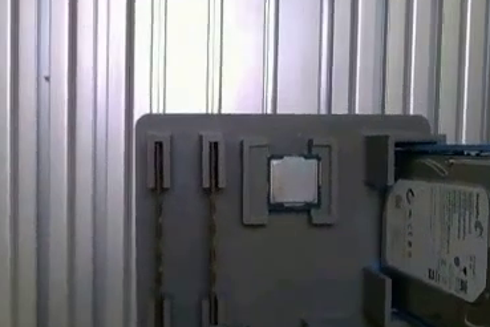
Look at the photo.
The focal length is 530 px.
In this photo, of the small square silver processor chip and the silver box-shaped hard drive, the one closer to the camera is the silver box-shaped hard drive.
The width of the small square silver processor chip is 0.03 m.
